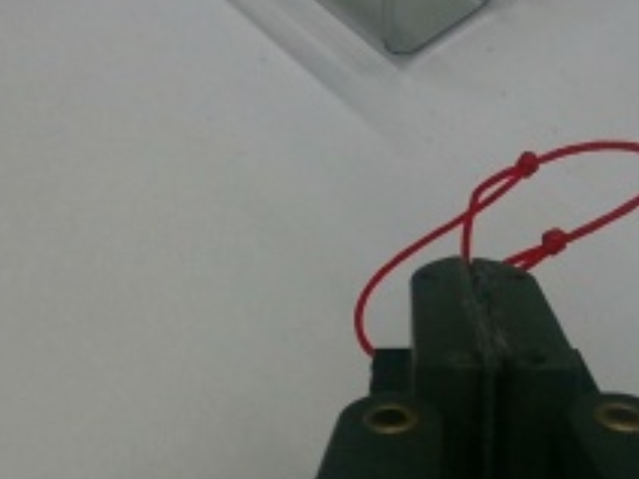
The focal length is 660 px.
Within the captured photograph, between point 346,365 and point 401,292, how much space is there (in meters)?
0.03

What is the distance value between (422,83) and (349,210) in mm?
57

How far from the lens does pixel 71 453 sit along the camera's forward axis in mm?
168

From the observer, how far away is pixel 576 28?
0.23m

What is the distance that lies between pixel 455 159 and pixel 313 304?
0.07 metres

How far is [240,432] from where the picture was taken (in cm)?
16.7

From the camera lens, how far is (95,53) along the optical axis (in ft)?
0.79

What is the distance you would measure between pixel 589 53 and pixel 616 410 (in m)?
0.19

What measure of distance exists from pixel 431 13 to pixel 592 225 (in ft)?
0.32

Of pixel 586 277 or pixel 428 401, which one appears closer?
pixel 428 401

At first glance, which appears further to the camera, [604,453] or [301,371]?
[301,371]

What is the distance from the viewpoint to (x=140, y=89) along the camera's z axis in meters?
0.23

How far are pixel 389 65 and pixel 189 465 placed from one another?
0.471 feet

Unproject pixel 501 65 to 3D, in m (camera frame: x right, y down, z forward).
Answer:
(0.064, -0.061, 0.226)

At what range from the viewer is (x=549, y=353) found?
76 millimetres

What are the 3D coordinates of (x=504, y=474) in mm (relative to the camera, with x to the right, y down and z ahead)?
(22, 28, 76)

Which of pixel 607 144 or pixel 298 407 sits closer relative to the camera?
pixel 298 407

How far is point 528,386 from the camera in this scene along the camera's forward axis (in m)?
0.07

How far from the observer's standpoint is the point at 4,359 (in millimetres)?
183

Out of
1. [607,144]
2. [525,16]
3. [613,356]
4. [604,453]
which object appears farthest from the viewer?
[525,16]

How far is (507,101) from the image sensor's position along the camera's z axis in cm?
21.7

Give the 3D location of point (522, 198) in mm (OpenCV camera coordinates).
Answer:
(62, -13, 197)

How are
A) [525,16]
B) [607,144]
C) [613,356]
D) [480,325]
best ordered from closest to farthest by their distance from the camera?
[480,325] → [613,356] → [607,144] → [525,16]
